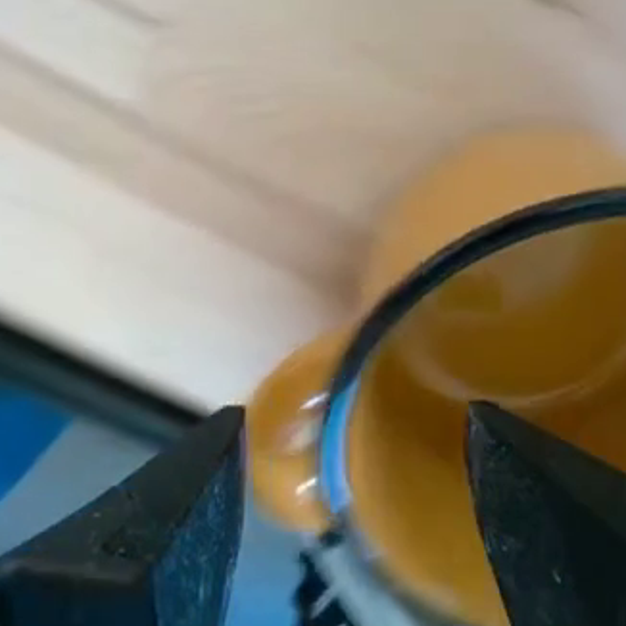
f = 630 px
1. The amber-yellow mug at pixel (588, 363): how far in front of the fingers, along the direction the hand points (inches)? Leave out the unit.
3.3
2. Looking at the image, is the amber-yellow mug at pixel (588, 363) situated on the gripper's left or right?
right
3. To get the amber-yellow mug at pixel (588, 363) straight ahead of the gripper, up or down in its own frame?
down
